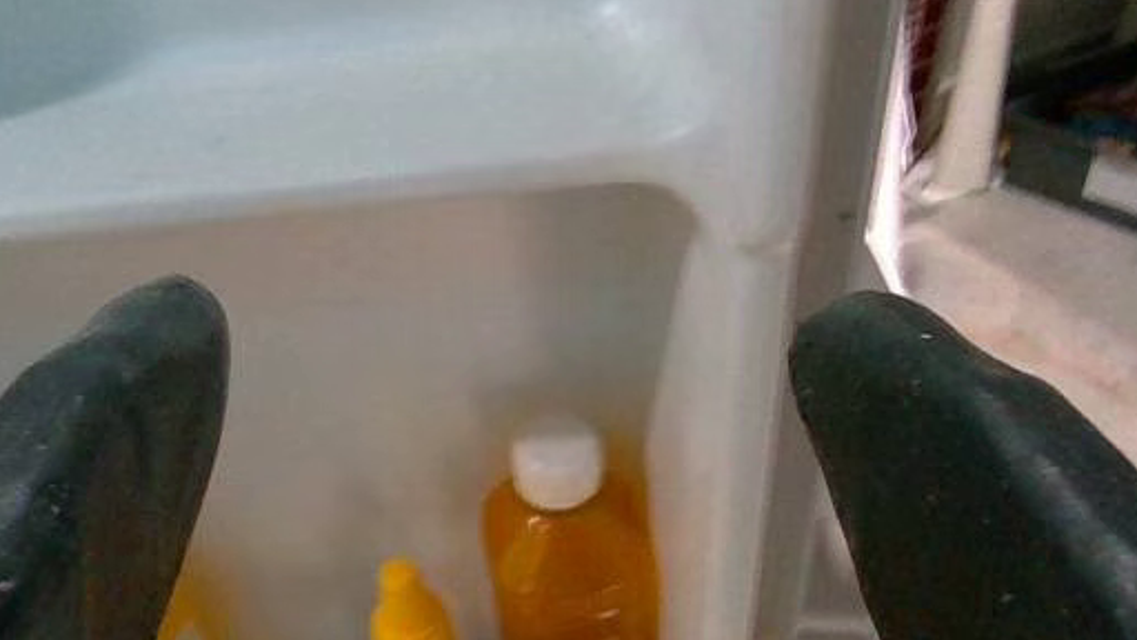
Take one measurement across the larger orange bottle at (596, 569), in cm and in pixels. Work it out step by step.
Actual size ≈ 5.6 cm
Opposite edges: (494, 586), (652, 561)
Apparent size = √((652 − 494)² + (586 − 561)²) = 160 px
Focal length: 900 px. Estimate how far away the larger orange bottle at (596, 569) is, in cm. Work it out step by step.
Distance from the camera = focal length × actual size ÷ apparent size = 900 × 5.6 ÷ 160 = 31.5 cm
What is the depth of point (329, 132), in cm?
20.3
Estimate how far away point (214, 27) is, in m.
0.23
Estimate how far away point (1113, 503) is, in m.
0.06
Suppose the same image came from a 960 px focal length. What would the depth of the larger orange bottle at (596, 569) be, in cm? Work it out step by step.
Distance from the camera = focal length × actual size ÷ apparent size = 960 × 5.6 ÷ 160 = 33.6 cm
